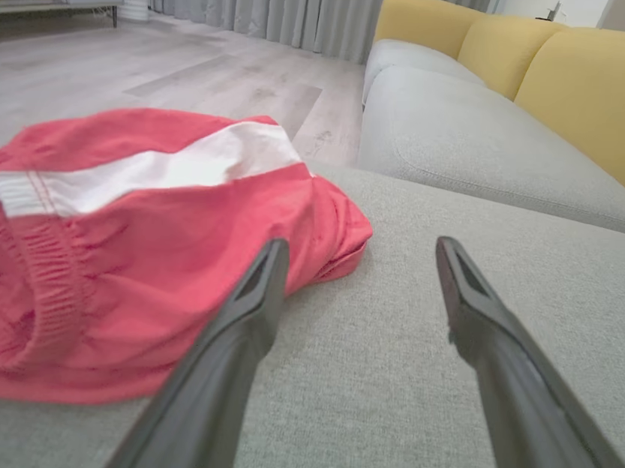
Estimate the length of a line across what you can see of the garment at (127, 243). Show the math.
Actual size ≈ 15.0 cm
Edges: (127, 109), (127, 398)
Size in the image = 398 - 109 = 289 px
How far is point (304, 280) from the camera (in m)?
0.219
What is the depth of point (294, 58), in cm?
298.0
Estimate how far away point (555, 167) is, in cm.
72.3
